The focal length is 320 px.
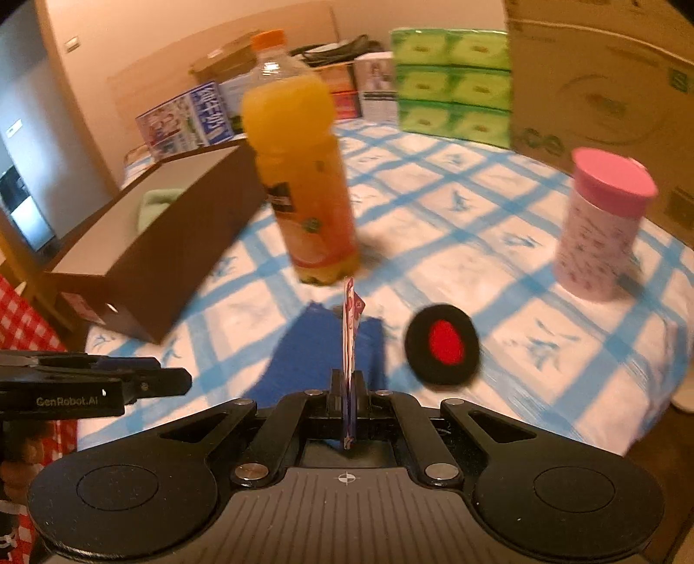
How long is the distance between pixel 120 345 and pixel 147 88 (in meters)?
1.605

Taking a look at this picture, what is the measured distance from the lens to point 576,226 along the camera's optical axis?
252 millimetres

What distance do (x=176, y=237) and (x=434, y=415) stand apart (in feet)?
1.259

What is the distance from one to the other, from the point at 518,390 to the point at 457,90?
1.922ft

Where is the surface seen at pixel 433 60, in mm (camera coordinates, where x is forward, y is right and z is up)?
(514, 179, 489)

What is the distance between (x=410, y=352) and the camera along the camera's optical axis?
10.87 inches

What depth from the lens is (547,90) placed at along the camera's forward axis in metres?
0.381

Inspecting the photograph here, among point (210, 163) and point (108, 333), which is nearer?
point (108, 333)

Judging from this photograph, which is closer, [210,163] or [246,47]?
[210,163]

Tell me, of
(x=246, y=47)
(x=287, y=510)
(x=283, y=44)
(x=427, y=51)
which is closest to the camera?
(x=287, y=510)

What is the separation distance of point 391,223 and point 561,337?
0.859 feet

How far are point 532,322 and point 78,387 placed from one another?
349mm

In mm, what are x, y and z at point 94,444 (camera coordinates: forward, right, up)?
(266, -295, -169)

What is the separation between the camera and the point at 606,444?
179mm

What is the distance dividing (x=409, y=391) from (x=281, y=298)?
0.606 ft

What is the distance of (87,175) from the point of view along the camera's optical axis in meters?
2.032

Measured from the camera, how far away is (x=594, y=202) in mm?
218

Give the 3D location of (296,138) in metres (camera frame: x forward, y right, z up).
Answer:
(0.260, -0.045, 0.143)

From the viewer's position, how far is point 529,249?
13.52 inches

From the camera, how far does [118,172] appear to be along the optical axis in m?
1.416

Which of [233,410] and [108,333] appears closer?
[233,410]

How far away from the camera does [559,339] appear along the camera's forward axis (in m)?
0.255

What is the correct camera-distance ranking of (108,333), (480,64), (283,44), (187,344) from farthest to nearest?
1. (480,64)
2. (108,333)
3. (187,344)
4. (283,44)
